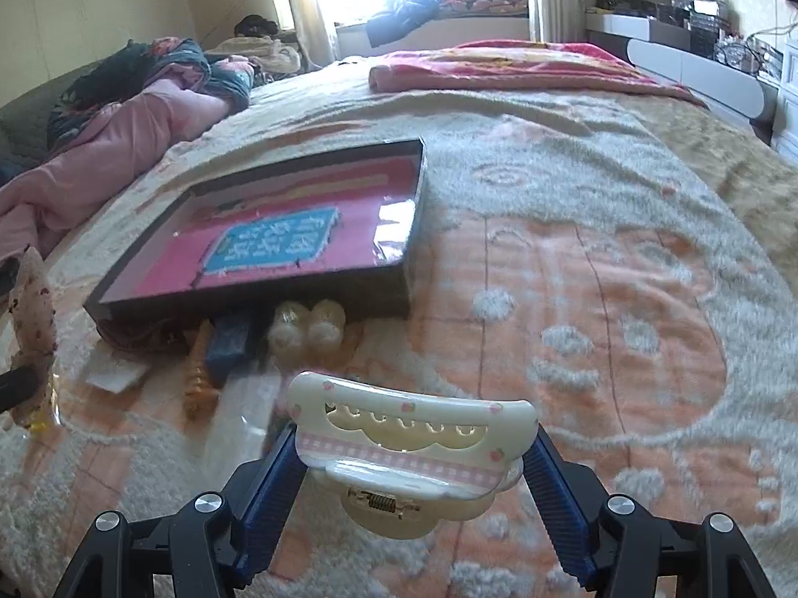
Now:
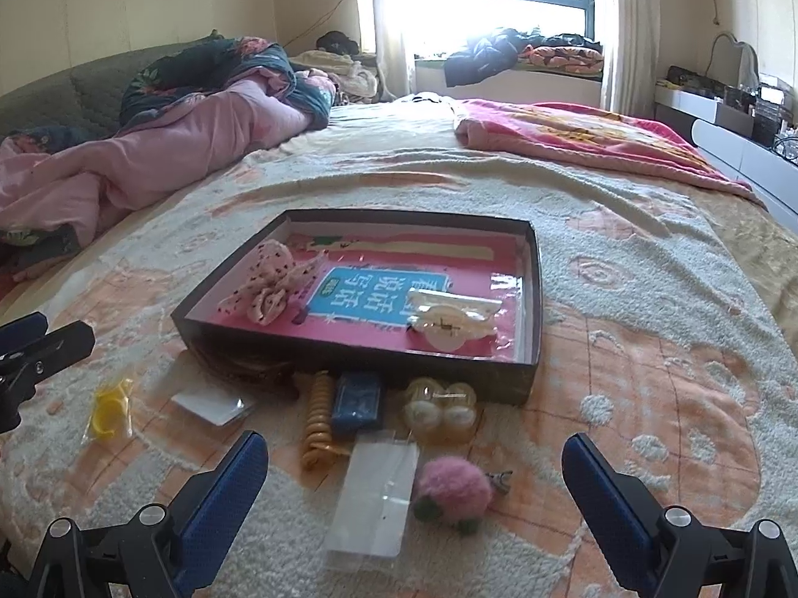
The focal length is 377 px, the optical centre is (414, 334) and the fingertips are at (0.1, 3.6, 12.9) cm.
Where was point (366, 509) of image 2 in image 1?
[226, 444]
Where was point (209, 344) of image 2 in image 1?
[117, 324]
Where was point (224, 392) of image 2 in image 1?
[126, 364]
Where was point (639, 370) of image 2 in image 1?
[550, 260]
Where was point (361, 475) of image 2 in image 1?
[227, 412]
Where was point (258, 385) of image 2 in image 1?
[149, 347]
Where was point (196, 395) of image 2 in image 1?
[105, 373]
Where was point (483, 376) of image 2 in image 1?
[351, 289]
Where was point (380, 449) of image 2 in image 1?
[247, 382]
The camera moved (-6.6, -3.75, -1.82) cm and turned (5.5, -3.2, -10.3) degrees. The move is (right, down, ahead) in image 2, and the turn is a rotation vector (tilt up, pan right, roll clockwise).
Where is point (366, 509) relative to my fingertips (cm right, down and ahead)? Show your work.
In image 1: (226, 444)
Lens distortion: too large to triangulate
Estimated depth ~ 17.7 cm
Right of the camera ~ -2.4 cm
Down from the camera ~ 9.0 cm
From the fingertips = (right, down, depth) - fingertips = (-2.4, 9.0, 17.7) - (0.1, 3.6, 12.9) = (-2.5, 5.4, 4.8) cm
Between the fingers? no
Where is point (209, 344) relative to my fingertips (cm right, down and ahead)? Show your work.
In image 1: (117, 324)
Lens distortion: too large to triangulate
Estimated depth ~ 28.7 cm
Right of the camera ~ -17.4 cm
Down from the camera ~ 0.9 cm
From the fingertips = (right, down, depth) - fingertips = (-17.4, 0.9, 28.7) - (0.1, 3.6, 12.9) = (-17.5, -2.7, 15.8) cm
Between the fingers? no
